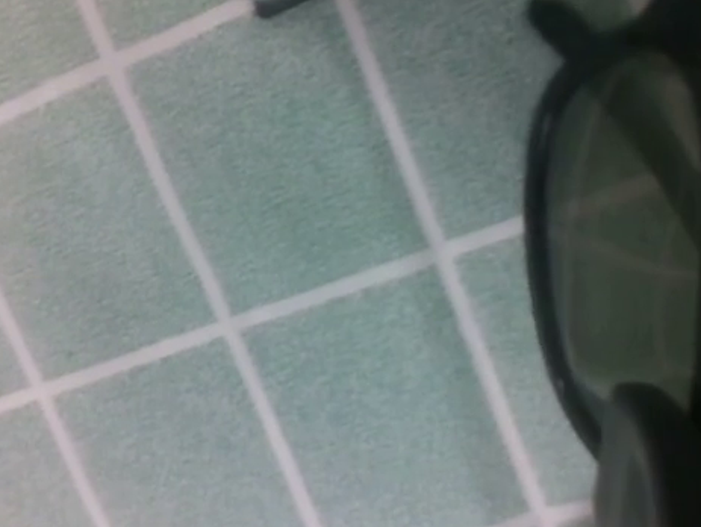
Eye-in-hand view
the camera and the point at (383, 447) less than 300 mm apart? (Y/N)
Y
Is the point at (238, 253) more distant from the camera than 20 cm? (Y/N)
N
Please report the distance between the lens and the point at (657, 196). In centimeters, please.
14.2 cm
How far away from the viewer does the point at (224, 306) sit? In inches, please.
6.4 in
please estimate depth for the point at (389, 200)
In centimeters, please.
15.4 cm
